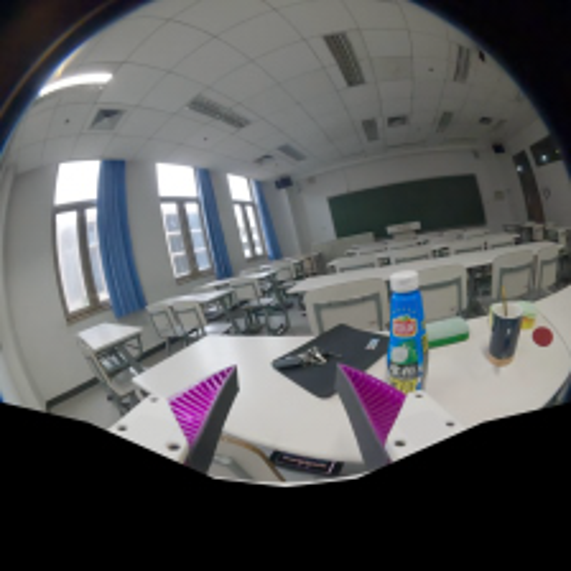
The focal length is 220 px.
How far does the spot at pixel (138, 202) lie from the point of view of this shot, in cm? Roughly 266 cm
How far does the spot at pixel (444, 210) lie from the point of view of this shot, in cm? Roughly 468 cm
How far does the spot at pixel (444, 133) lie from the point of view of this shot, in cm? Roughly 322 cm
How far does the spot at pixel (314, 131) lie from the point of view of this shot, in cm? Roughly 332 cm
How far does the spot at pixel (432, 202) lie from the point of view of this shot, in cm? Roughly 478 cm
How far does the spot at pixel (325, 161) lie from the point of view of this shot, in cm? Roughly 513 cm
